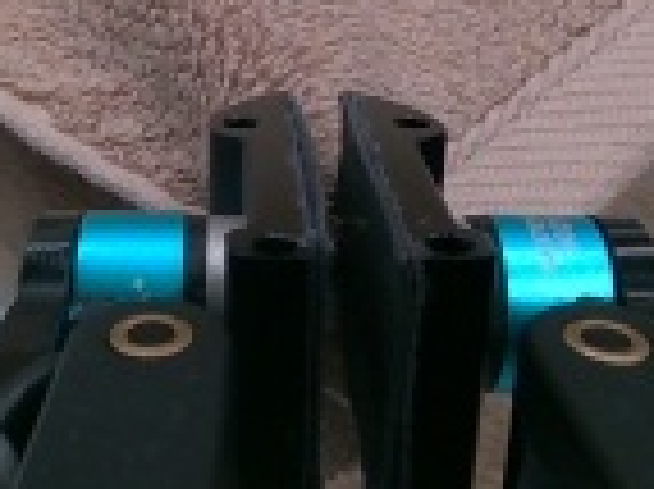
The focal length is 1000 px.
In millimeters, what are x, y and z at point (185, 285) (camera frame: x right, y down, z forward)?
(-12, 3, 85)

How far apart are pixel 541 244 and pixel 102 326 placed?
3.8cm

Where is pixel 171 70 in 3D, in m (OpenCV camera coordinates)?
(-0.025, -0.028, 0.156)

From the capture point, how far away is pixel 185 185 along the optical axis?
139 millimetres

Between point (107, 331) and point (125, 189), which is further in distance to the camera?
point (125, 189)

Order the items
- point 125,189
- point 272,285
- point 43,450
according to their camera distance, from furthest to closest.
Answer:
1. point 125,189
2. point 272,285
3. point 43,450

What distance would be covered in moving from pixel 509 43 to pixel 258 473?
0.103 m

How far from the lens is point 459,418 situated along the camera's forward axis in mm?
85

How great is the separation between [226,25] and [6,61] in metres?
0.036

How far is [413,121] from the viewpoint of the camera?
10.6cm

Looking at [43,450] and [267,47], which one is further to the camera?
[267,47]

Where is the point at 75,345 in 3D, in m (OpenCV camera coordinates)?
(-0.018, 0.007, 0.070)

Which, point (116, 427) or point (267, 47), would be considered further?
point (267, 47)

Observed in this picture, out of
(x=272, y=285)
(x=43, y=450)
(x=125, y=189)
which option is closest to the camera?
(x=43, y=450)

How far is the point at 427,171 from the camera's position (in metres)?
0.093

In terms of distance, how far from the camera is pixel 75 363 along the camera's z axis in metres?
0.068

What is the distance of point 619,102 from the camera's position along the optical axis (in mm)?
156

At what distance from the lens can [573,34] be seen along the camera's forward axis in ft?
0.549

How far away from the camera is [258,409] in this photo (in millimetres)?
84

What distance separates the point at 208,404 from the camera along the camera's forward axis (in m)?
0.065

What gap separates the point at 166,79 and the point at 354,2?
3.5 cm

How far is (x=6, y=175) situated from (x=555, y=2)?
9.8 cm

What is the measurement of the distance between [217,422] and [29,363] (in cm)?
2.0
